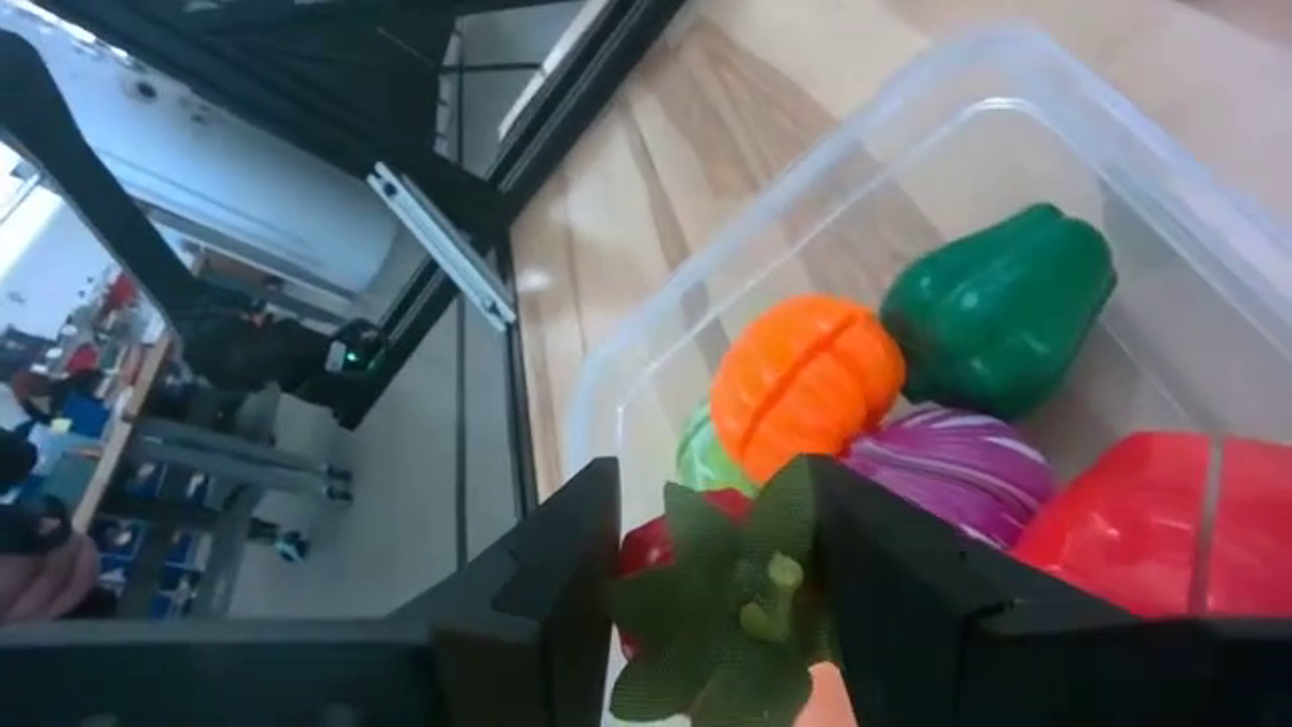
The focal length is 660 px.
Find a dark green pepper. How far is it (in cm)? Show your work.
Location: (1004, 299)
Edges: (968, 235), (1043, 401)
Size in pixels = sqrt((1043 - 968)^2 + (401 - 235)^2) = 182 px
Actual size: about 4.3 cm
Distance from the camera = focal length * actual size / size in pixels = 660 * 4.3 / 182 = 15.6 cm
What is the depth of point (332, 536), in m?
3.16
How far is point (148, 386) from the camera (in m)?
2.78
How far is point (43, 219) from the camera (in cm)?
334.5
